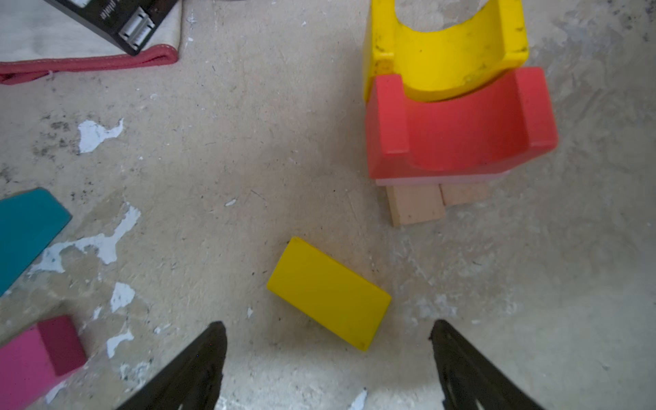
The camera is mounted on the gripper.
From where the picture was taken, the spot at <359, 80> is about 15 cm away.
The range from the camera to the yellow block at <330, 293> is 12 cm.
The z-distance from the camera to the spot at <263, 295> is 13 cm.
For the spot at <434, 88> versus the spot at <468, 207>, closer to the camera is the spot at <434, 88>.
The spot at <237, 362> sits 13 cm from the camera.
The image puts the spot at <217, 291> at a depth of 13 cm.
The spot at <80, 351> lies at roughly 13 cm from the camera.
